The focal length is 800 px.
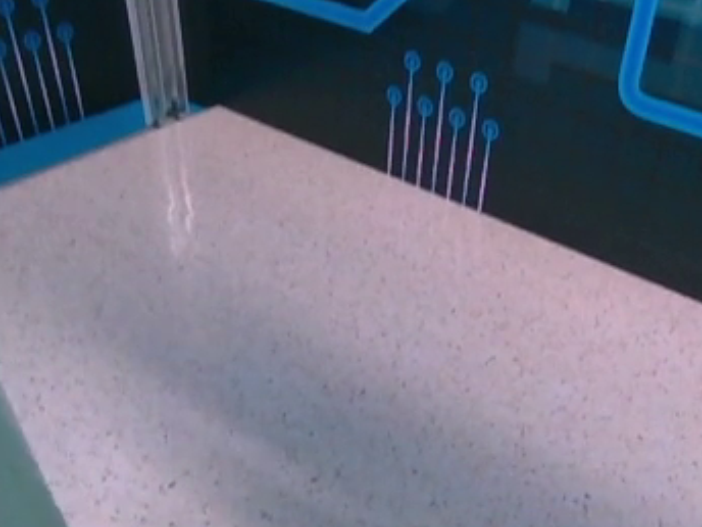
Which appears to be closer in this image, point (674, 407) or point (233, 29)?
point (674, 407)

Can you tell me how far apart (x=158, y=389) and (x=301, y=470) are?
0.414 ft

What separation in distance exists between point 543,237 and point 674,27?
8.88 inches

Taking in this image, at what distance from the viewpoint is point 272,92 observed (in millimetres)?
896

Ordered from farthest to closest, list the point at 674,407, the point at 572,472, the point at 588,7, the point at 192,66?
the point at 192,66 → the point at 588,7 → the point at 674,407 → the point at 572,472

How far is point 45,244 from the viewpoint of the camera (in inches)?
28.12

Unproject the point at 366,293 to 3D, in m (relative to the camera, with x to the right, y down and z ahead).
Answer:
(0.014, 0.025, 0.660)

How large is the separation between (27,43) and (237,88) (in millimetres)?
211

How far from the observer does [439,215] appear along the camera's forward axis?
30.13 inches

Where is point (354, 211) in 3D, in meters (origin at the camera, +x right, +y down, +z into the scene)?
(0.005, -0.049, 0.770)

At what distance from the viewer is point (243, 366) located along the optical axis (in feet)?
1.919

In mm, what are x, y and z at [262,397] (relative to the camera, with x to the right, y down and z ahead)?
(-59, 92, 558)

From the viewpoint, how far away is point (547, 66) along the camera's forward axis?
66.4 cm

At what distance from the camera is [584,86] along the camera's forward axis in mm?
649

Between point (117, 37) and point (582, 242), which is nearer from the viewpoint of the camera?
point (582, 242)

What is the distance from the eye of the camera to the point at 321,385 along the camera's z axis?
0.570 m

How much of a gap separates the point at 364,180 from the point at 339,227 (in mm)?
95

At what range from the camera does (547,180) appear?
708 millimetres

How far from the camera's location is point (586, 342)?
609 millimetres

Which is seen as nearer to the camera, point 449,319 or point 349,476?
point 349,476

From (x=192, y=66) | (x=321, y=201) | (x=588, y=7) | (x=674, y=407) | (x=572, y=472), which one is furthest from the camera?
(x=192, y=66)

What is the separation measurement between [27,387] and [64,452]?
71mm

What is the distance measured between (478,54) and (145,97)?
0.444 m
